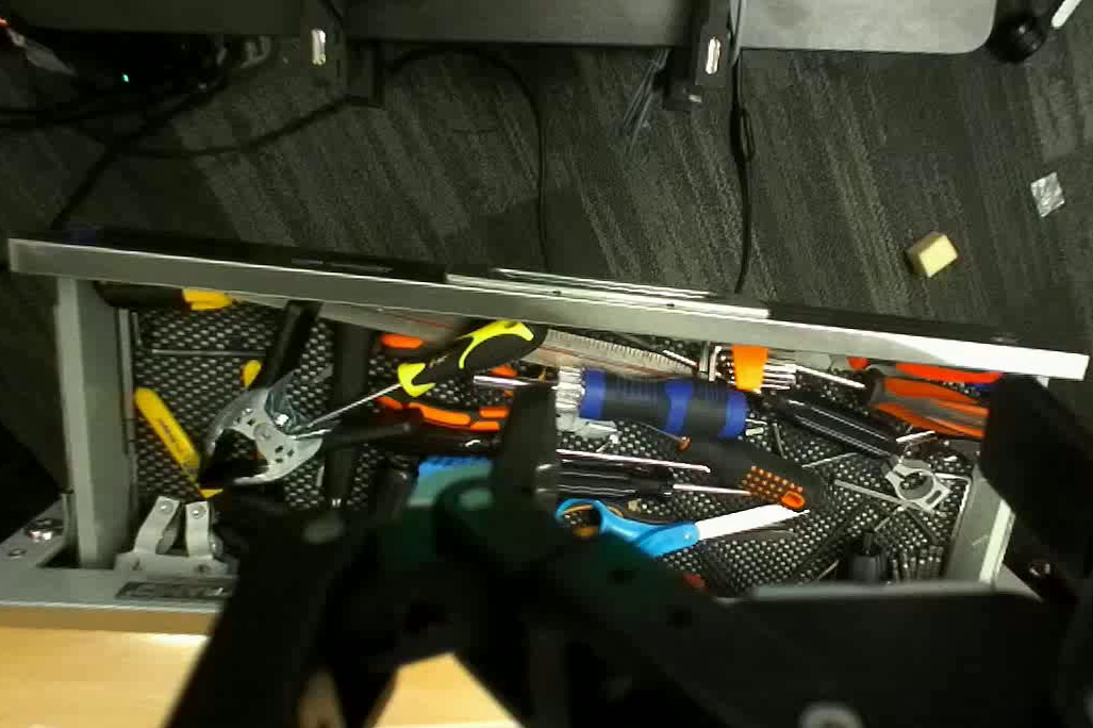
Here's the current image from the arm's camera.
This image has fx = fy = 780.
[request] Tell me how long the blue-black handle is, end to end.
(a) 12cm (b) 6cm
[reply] (a)
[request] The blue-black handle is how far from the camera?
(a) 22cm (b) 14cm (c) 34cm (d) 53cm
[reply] (d)
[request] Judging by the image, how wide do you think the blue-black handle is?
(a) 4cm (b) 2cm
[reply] (a)
